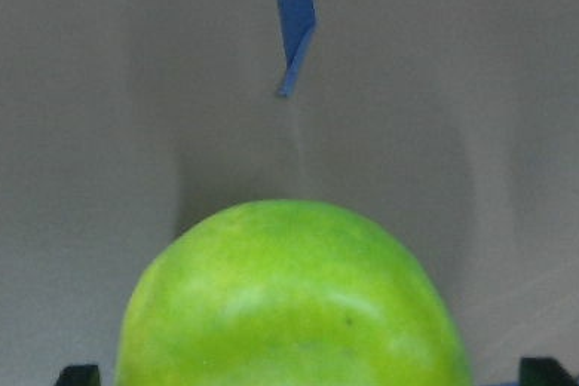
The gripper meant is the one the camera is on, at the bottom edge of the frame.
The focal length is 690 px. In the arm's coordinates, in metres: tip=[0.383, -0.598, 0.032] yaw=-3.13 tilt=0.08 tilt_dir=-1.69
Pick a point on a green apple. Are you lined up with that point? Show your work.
Green apple: at (297, 351)
Going straight down, the gripper lands at: (304, 376)
Error right in the image ~ -0.003 m
Error up in the image ~ 0.014 m
Image right, in the arm's axes = (cos(yaw), sin(yaw)) = (cos(-3.13), sin(-3.13)) = (-1.000, -0.012)
Image up, in the arm's axes = (-sin(yaw), cos(yaw)) = (0.012, -1.000)
Move = error right * image right + error up * image up = -0.003 * (-1.000, -0.012) + 0.014 * (0.012, -1.000) = (0.003, -0.014) m
Target = tip + move = (0.383, -0.598) + (0.003, -0.014) = (0.386, -0.612) m
Distance to move = sqrt(0.003**2 + (-0.014)**2) = 0.014 m
Lined up (within 0.02 m)? 0.014 < 0.02, so yes
